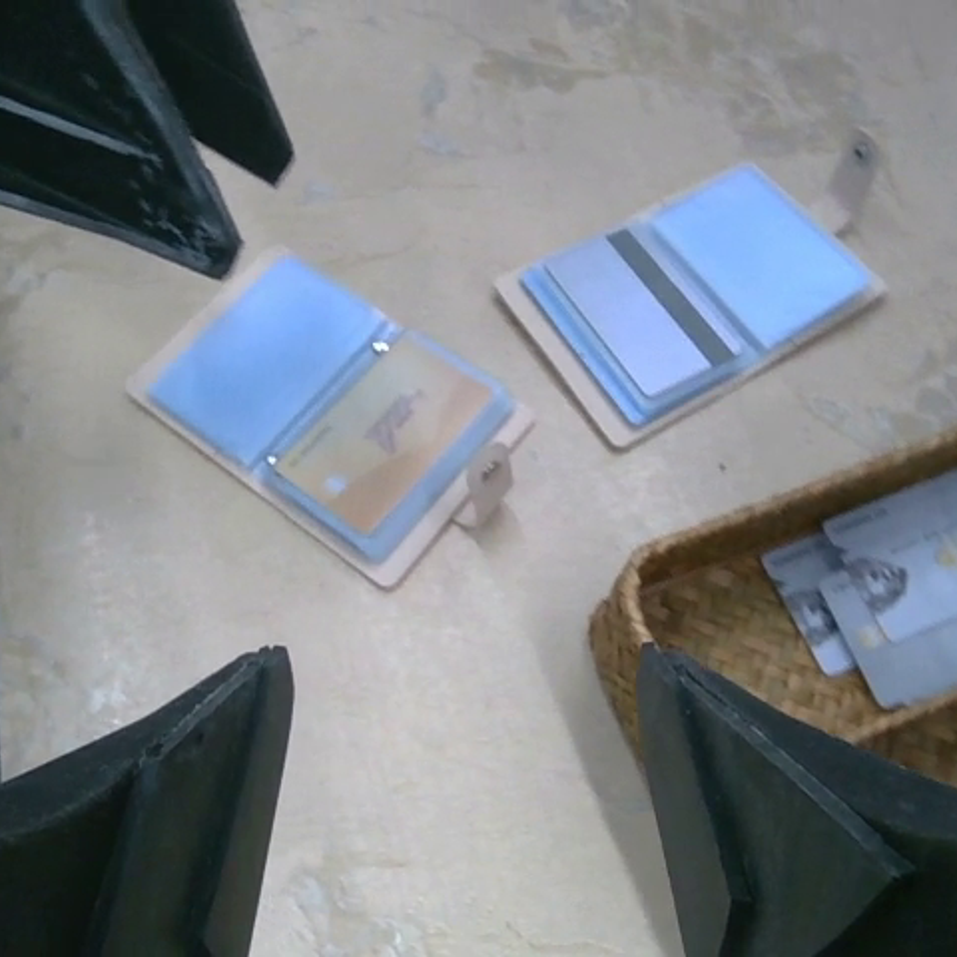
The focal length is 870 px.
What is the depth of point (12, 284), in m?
0.43
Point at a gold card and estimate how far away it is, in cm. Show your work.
Location: (409, 407)
Edges: (320, 501), (450, 361)
Apparent size = sqrt((450 - 320)**2 + (501 - 361)**2) = 191 px
Physical size ~ 8.6 cm
Distance = focal length * physical size / apparent size = 870 * 8.6 / 191 = 39.2 cm
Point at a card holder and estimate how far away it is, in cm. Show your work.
Location: (351, 419)
Edges: (268, 502), (400, 326)
Apparent size = sqrt((400 - 268)**2 + (502 - 326)**2) = 220 px
Physical size ~ 10.2 cm
Distance = focal length * physical size / apparent size = 870 * 10.2 / 220 = 40.3 cm
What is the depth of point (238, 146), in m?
0.30
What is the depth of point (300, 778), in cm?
32.5
